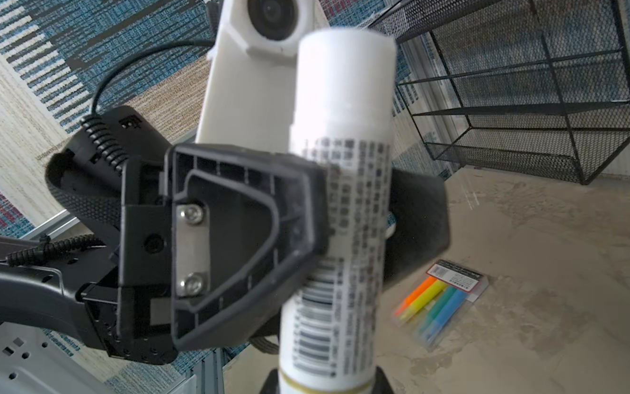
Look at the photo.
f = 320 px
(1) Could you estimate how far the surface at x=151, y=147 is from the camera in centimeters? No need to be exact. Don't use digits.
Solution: Nineteen centimetres
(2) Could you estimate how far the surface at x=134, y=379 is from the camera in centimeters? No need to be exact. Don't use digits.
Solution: Sixty-eight centimetres
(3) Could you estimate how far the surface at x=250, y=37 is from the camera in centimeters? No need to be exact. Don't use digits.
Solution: Thirteen centimetres
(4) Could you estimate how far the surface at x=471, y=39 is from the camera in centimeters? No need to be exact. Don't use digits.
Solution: Sixty-one centimetres
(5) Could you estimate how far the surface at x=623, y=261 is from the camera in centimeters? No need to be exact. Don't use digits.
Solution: Thirty-eight centimetres
